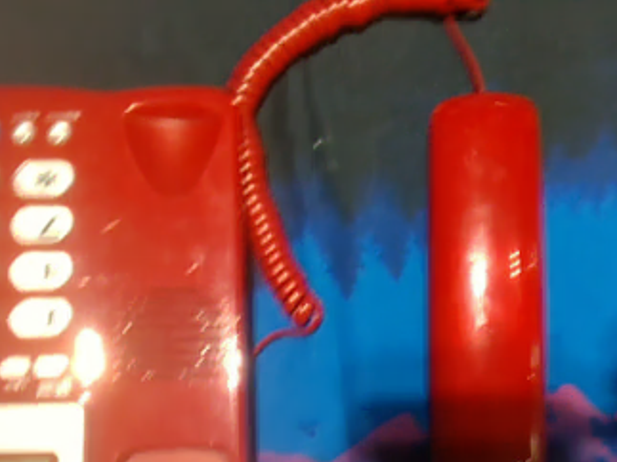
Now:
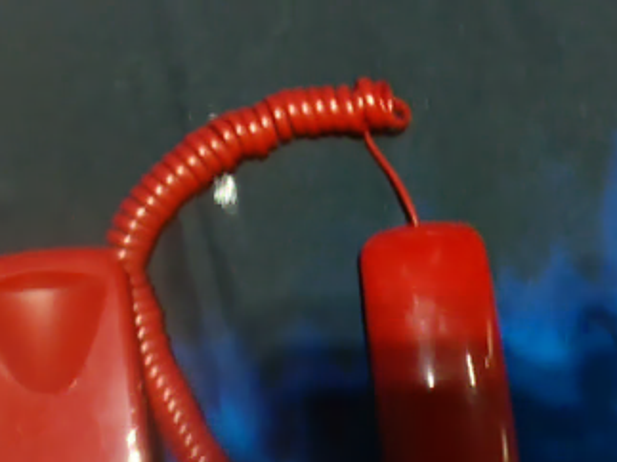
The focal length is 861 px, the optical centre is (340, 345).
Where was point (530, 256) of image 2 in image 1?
[578, 136]
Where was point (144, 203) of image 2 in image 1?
[260, 58]
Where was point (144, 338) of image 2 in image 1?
[248, 170]
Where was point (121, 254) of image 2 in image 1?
[237, 99]
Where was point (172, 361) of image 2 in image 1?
[268, 193]
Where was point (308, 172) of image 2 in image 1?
[396, 47]
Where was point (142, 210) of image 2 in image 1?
[258, 64]
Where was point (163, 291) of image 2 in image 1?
[267, 136]
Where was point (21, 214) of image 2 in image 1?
[161, 62]
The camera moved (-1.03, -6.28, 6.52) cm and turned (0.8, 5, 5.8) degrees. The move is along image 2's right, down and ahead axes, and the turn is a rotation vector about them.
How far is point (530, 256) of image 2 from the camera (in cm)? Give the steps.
Same point in image 1: (578, 136)
Lens distortion: small
With the camera's turn undone = (578, 136) rotated by (-0.8, -5, -5.8) degrees = (477, 134)
Disparity in y = 134 − 256 = -122 px
Pixels from centre = 134 − 345 = -211 px
Depth = (focal length × move down − pixels from centre × move ahead) ÷ disparity = (861 × (-6.28) − (-211) × 6.52) ÷ (-122) = (-5407.08 − (-1375.72)) ÷ (-122) = -4031.36 ÷ (-122) = 33.0 cm
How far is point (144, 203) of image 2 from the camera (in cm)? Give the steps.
Same point in image 1: (260, 58)
Lens distortion: small
With the camera's turn undone = (260, 58) rotated by (-0.8, -5, -5.8) degrees = (156, 81)
Disparity in y = 81 − 203 = -122 px
Pixels from centre = 81 − 345 = -264 px
Depth = (focal length × move down − pixels from centre × move ahead) ÷ disparity = (861 × (-6.28) − (-264) × 6.52) ÷ (-122) = (-5407.08 − (-1721.28)) ÷ (-122) = -3685.8 ÷ (-122) = 30.2 cm
